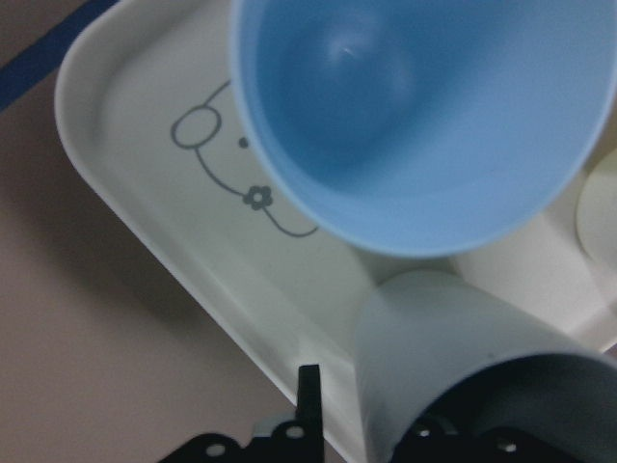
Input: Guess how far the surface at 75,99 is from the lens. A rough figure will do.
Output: 15 centimetres
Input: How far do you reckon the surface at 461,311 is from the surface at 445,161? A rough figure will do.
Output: 6 centimetres
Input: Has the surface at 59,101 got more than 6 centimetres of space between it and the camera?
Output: yes
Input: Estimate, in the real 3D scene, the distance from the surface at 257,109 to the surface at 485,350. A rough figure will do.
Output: 8 centimetres
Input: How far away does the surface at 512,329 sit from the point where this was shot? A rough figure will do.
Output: 13 centimetres
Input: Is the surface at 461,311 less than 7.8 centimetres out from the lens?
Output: no
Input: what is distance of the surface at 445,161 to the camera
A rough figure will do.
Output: 11 centimetres
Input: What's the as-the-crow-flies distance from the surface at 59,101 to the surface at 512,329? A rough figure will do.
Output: 16 centimetres
